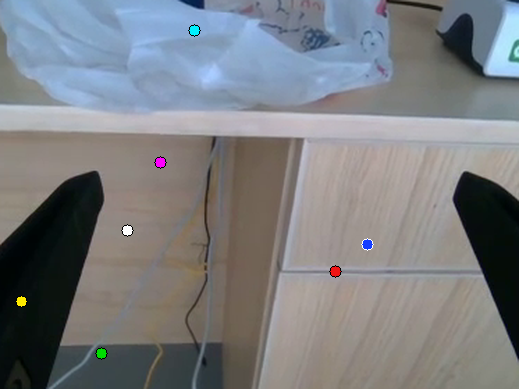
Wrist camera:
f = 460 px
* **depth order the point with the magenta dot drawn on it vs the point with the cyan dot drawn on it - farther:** the point with the magenta dot drawn on it
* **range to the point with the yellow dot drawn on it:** 78mm
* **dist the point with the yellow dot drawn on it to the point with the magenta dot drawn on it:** 773mm
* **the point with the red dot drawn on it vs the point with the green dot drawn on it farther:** the point with the green dot drawn on it
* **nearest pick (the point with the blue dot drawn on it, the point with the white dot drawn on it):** the point with the blue dot drawn on it
